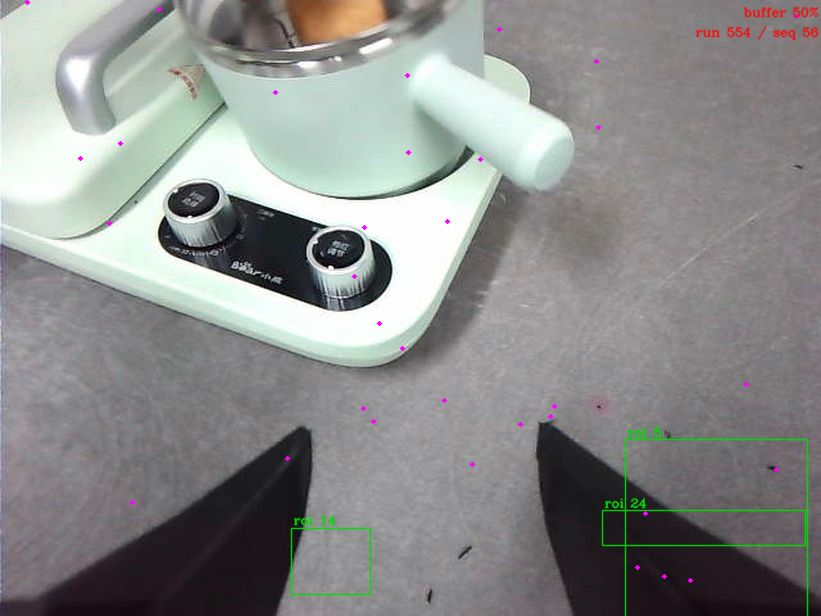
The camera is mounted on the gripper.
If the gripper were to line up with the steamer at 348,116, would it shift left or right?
left
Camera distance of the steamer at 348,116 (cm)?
28.7
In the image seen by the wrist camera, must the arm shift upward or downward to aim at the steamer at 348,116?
up
